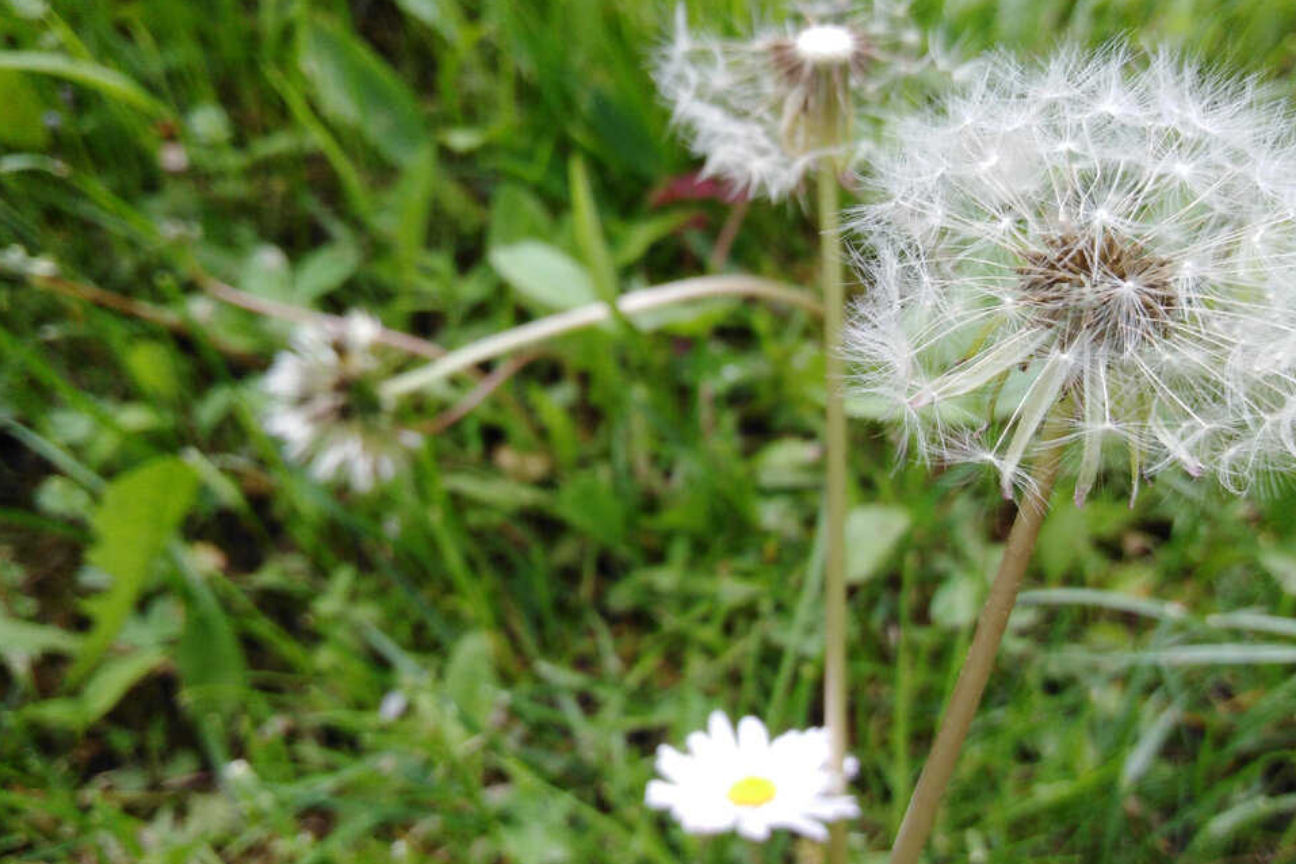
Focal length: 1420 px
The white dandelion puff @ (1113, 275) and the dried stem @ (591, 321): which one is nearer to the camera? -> the white dandelion puff
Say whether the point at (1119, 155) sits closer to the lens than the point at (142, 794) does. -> yes
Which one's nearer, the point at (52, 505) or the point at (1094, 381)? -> the point at (1094, 381)
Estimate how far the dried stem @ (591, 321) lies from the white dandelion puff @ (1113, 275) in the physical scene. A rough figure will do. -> 9cm
